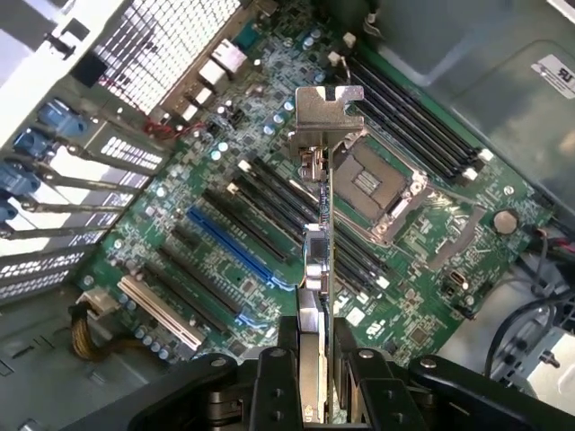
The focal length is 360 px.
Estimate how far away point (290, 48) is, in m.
0.303
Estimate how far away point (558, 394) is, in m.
0.221
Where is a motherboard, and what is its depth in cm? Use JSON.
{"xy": [436, 217], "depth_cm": 30.1}
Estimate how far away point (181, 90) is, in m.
0.279
